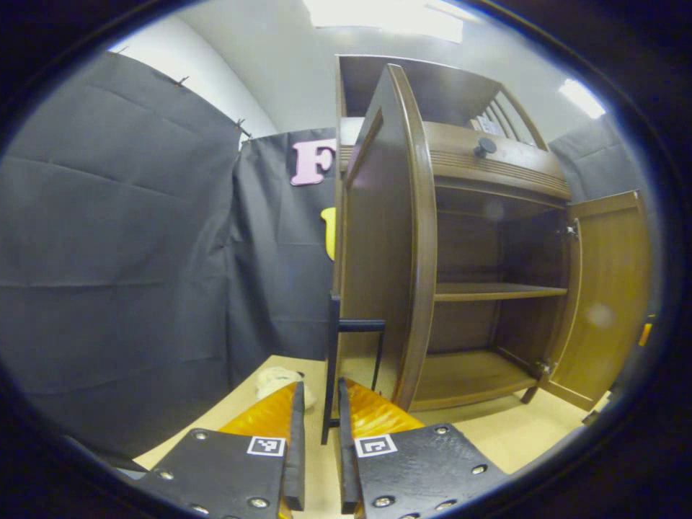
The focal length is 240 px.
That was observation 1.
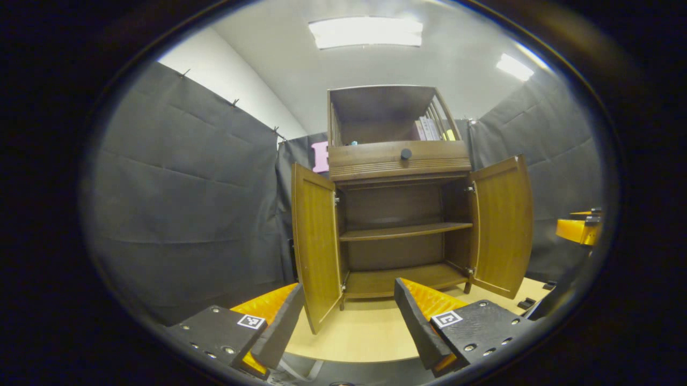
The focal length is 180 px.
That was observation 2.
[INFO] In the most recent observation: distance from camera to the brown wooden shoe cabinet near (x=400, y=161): 62.4 cm
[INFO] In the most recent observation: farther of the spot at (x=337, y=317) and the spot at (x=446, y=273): The spot at (x=446, y=273)
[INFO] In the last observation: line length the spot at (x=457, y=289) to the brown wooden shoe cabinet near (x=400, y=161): 68.1 cm
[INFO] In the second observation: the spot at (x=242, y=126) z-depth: 114.5 cm
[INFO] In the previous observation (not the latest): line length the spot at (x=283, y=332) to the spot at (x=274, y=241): 57.2 cm
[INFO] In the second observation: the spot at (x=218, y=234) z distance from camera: 81.1 cm
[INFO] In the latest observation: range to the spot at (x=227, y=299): 68.6 cm
